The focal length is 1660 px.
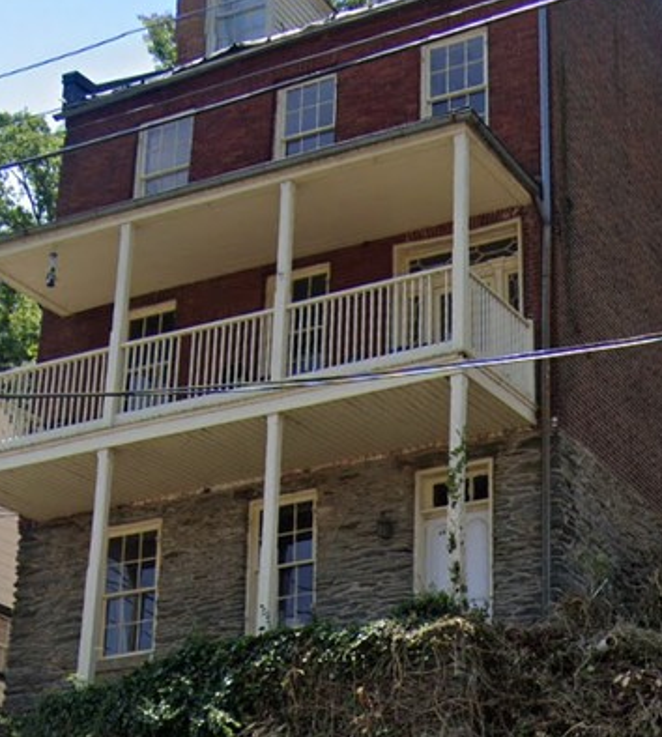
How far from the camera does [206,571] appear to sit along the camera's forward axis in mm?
20064

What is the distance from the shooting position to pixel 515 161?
62.5 feet

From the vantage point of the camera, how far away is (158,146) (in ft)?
77.3

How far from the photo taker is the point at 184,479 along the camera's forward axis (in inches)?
799

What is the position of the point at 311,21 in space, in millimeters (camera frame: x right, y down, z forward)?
(-287, -5068, 24313)

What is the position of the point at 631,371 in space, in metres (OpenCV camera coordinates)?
(3.74, 0.04, 20.75)

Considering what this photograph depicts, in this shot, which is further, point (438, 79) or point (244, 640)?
point (438, 79)

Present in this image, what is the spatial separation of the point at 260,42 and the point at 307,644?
10848mm

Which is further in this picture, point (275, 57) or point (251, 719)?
point (275, 57)

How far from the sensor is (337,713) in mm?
14326

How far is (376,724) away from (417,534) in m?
4.74

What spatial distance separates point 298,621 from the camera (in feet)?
62.4

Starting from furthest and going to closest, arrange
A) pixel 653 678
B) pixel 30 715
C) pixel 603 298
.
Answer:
pixel 603 298
pixel 30 715
pixel 653 678

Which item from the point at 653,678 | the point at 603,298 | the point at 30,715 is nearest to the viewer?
the point at 653,678

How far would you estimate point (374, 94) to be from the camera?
2173 centimetres

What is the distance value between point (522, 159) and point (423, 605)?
6.99 metres

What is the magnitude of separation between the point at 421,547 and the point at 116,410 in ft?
12.8

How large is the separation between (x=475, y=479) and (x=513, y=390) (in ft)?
4.26

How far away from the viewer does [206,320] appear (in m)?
21.7

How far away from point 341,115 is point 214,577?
6.31 metres

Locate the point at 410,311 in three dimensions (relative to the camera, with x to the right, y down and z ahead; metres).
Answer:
(0.90, -0.65, 18.83)

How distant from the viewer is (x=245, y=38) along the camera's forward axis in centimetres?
2439

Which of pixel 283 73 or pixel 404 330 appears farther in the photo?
pixel 283 73
